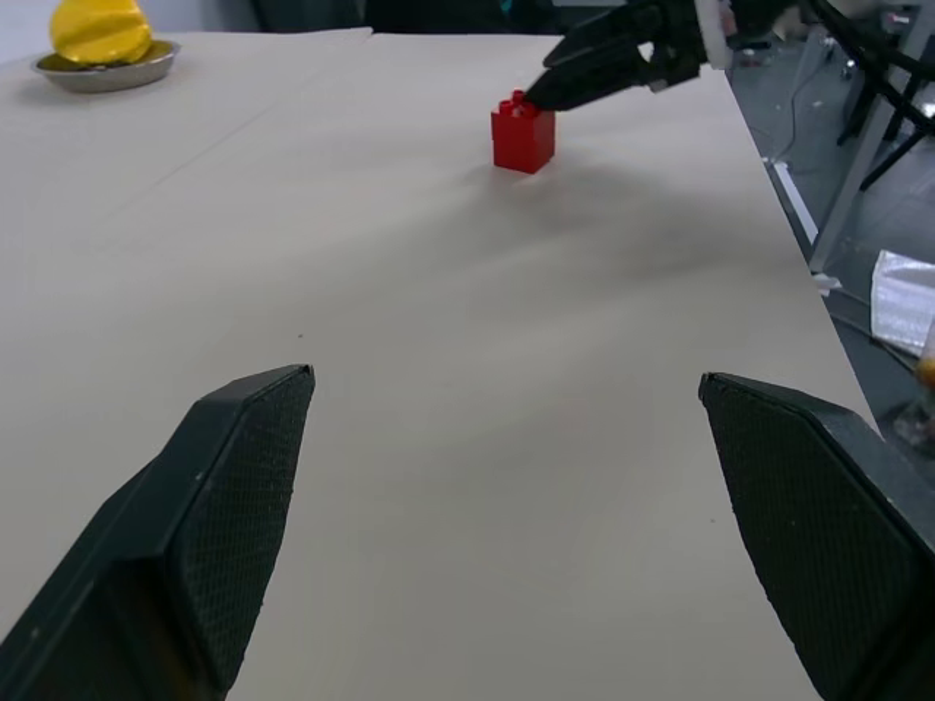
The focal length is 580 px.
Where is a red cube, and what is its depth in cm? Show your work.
Pixel: (525, 135)
Endpoints: (523, 92), (523, 173)
Size in the image = 173 - 92 = 81 px
Physical size ≈ 5.1 cm
Distance from the camera = focal length * physical size / size in the image = 580 * 5.1 / 81 = 36.5 cm
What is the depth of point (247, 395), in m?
0.08
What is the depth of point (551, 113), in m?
0.39
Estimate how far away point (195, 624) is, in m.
0.06
